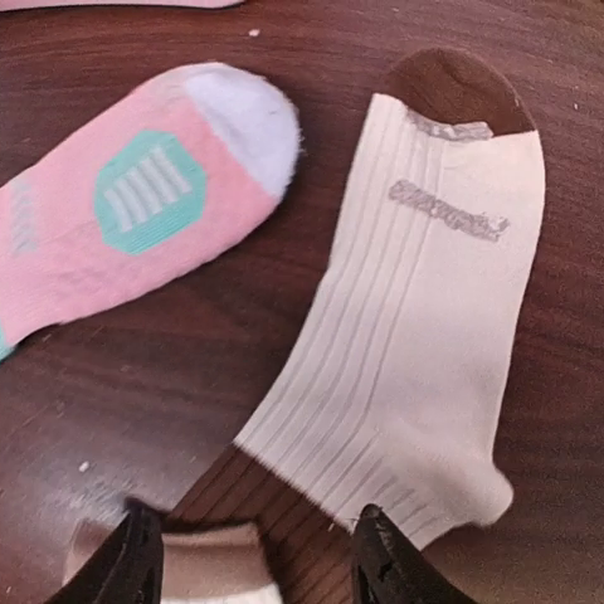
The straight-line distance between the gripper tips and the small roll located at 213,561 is 5.4cm.
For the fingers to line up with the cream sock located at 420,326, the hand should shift 5.8cm right.
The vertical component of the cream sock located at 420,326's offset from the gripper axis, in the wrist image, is 2.2cm up.
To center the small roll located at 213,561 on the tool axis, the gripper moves 1.4cm left and 4.8cm down.
